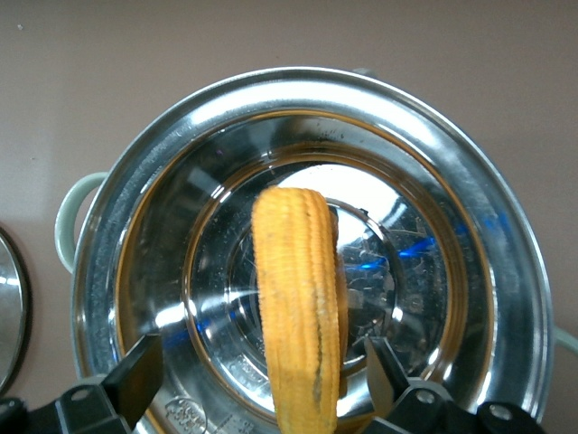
<question>Taking 53 centimetres as the threshold, is the surface at (200, 270) beyond it from the camera? True or false?</question>
<answer>False.</answer>
<question>What's the range from the camera to the surface at (436, 18)? [cm]</question>
<answer>29.3</answer>
<question>What's the z-distance of the surface at (363, 411) from the camera? [cm]</question>
<answer>23.8</answer>
<question>Distance of the surface at (545, 237) from the lens? [cm]</question>
<answer>25.5</answer>
<question>Which is farther from the spot the photo was taken from, the surface at (237, 42) or the surface at (302, 104)?</question>
<answer>surface at (237, 42)</answer>
<question>Say how far the surface at (200, 270) is from the surface at (302, 104). [cm]</question>
<answer>14.2</answer>
<question>camera to the surface at (320, 279) distance pls
[cm]</question>
<answer>17.3</answer>
<question>Using depth, how far is the surface at (237, 42) from the surface at (545, 237)? [cm]</question>
<answer>31.7</answer>
